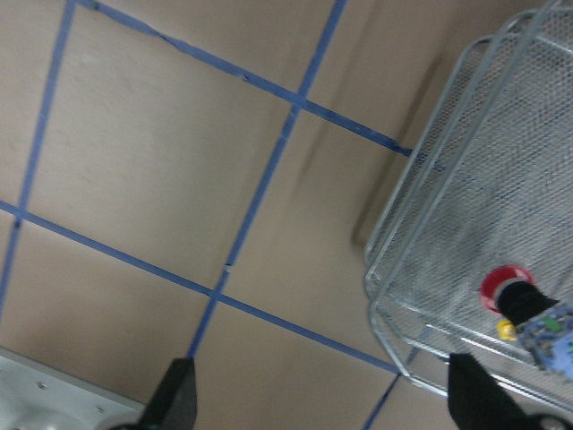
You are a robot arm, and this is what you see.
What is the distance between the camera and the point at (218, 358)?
51.4 centimetres
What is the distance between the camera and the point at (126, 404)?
53.2 centimetres
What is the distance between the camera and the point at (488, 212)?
41.9 centimetres
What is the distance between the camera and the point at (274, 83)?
41.1 centimetres
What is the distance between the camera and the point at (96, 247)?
47.8 centimetres
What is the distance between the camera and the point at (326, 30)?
39.3 centimetres
